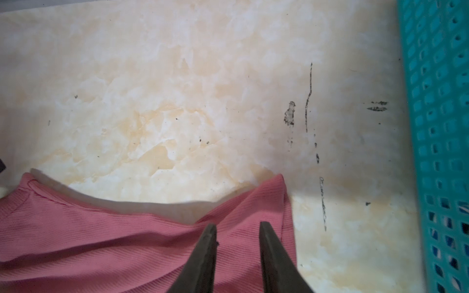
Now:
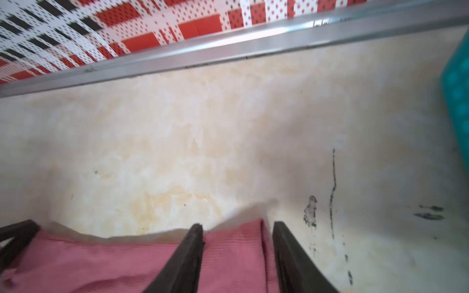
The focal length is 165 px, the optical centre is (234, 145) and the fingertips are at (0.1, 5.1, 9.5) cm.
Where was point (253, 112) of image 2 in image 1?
[242, 33]
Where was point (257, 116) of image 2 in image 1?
[246, 36]
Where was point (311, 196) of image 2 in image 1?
[291, 102]
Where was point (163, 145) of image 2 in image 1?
[151, 67]
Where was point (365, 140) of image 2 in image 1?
[337, 55]
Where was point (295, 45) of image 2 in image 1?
out of view
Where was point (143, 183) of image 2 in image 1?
[132, 103]
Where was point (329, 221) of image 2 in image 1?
[304, 120]
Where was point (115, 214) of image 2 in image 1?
[102, 134]
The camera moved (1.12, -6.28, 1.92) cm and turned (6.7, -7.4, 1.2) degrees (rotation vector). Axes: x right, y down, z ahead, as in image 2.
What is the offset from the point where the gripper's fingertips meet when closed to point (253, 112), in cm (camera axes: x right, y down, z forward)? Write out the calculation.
In image 1: (242, 33)
Lens distortion: small, but non-square pixels can throw off triangulation
Estimated depth ≈ 17.7 cm
Right of the camera ≈ 2.0 cm
Down from the camera ≈ -3.3 cm
Offset = (right, down, depth) - fingertips = (2.0, -3.3, 17.7) - (0.1, 5.1, 9.5) = (1.9, -8.4, 8.2) cm
Between the fingers? no
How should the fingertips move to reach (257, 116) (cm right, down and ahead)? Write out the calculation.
In image 1: (246, 36)
Lens distortion: small, but non-square pixels can throw off triangulation
Estimated depth ≈ 17.4 cm
Right of the camera ≈ 2.4 cm
Down from the camera ≈ -2.9 cm
Offset = (right, down, depth) - fingertips = (2.4, -2.9, 17.4) - (0.1, 5.1, 9.5) = (2.3, -8.0, 7.9) cm
Between the fingers? no
